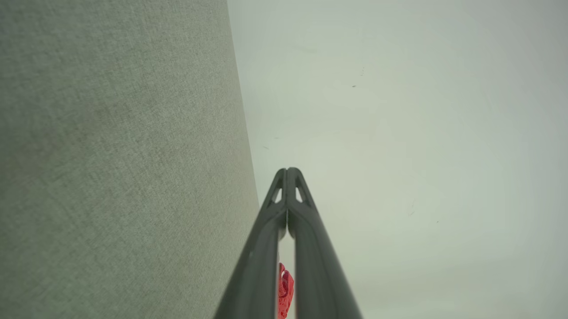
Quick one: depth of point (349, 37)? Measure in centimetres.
42.6 cm
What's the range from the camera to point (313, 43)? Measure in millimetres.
435 mm
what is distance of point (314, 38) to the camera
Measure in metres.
0.430 m
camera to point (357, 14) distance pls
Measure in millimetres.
406 mm
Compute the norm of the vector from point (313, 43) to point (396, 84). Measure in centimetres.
20.3 cm
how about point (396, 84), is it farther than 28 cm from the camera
yes
